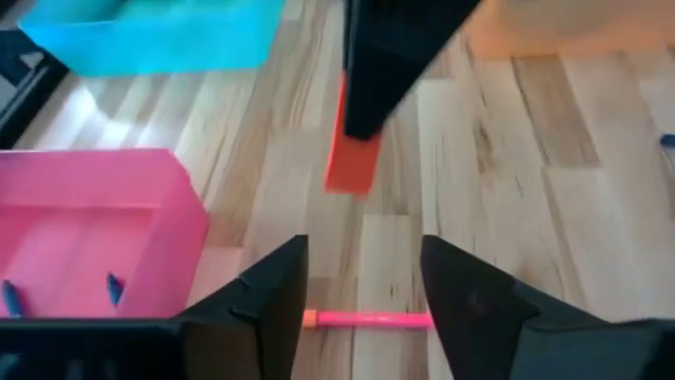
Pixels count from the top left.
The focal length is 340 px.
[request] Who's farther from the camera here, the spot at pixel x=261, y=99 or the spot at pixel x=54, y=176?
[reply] spot at pixel x=261, y=99
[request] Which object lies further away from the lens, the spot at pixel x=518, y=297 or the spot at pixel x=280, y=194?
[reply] spot at pixel x=280, y=194
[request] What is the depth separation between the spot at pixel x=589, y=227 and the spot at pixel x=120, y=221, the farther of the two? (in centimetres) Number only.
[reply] 5.5
